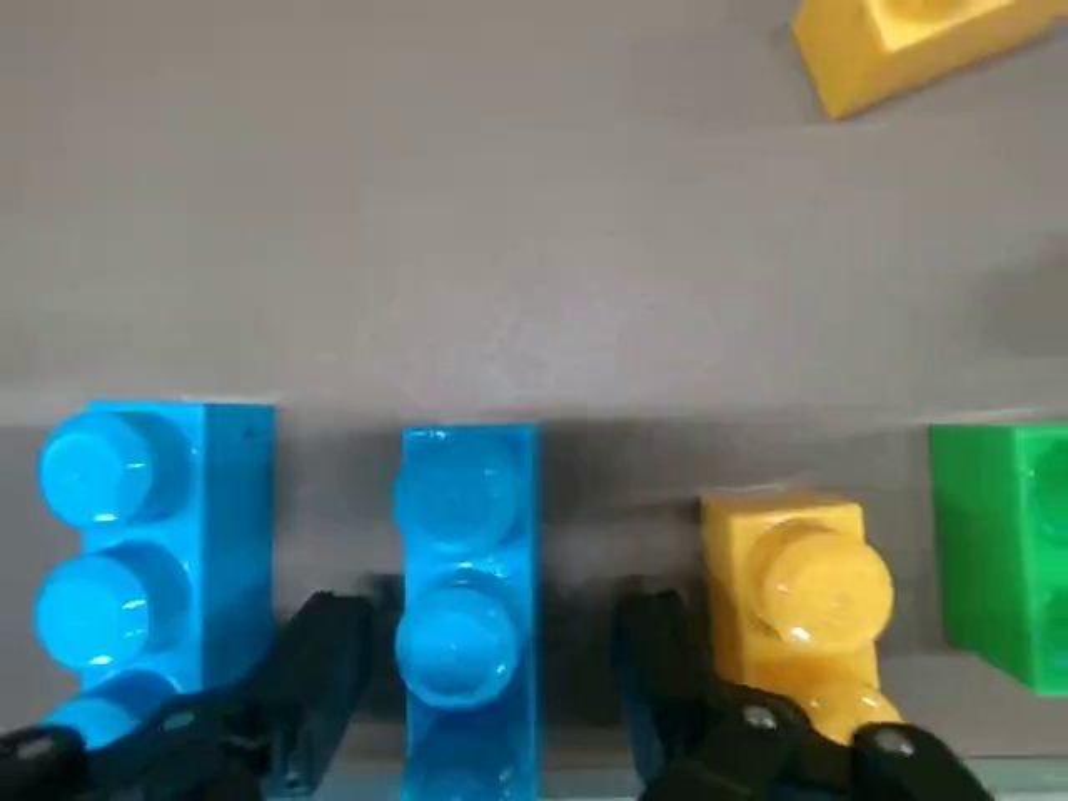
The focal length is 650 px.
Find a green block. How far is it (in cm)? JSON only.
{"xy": [1002, 553], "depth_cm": 15.7}
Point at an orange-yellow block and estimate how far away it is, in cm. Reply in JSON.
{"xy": [800, 589], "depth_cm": 13.4}
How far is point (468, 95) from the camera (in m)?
0.19
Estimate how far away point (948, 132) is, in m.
0.18
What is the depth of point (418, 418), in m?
0.19
